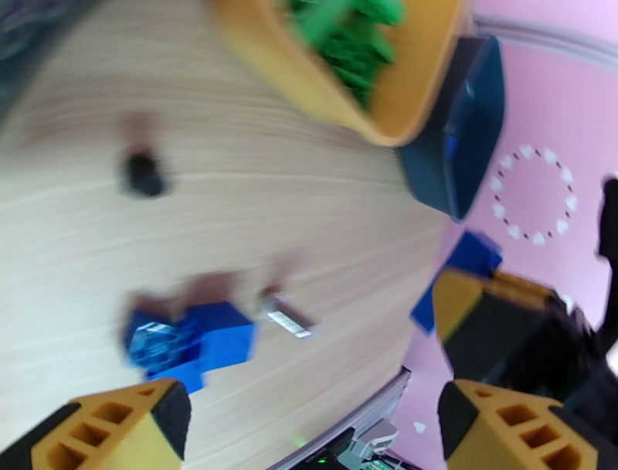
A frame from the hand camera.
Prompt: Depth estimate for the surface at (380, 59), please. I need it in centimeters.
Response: about 21 cm

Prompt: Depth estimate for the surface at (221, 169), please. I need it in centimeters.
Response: about 18 cm

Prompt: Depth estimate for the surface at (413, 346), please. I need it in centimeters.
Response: about 66 cm

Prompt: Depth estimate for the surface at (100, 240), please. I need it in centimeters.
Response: about 14 cm

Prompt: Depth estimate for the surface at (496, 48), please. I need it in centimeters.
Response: about 31 cm

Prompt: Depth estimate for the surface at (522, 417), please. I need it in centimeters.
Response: about 6 cm

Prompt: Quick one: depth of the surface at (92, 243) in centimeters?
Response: about 14 cm

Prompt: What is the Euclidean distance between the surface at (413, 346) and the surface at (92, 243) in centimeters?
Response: about 66 cm

